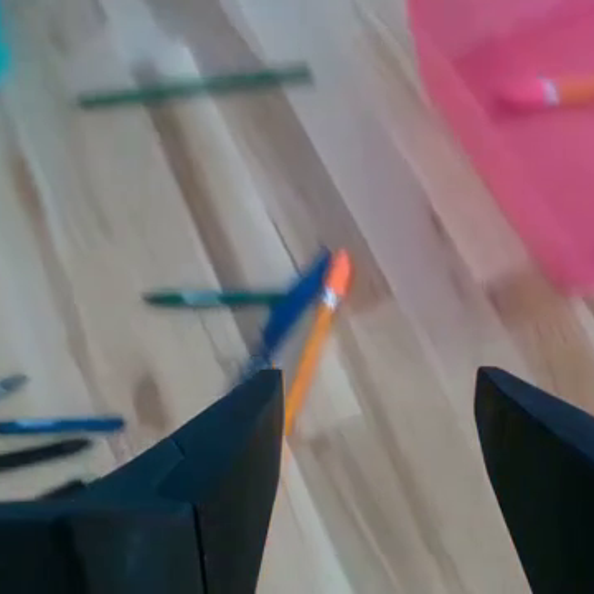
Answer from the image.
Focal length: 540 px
Q1. In the camera's view, which direction should the gripper travel to get farther from the green pencil @ (172, 89), right or left?
A1. right

Q2. Hit the green pen @ (190, 299) from its right side, as seen in the image: would it move toward the picture's middle?
A2. no

Q3. Would a small pan to the right move the green pen @ (190, 299) closer to the edge of the picture?
A3. yes

Q4. Would the green pencil @ (172, 89) have a smaller row number than the blue pen @ (301, 296) in an image array where row 0 is the top?
A4. yes

Q5. When the green pencil @ (172, 89) is pulled away from the blue pen @ (301, 296), which side of the green pencil @ (172, 89) goes last, right or left?
A5. right

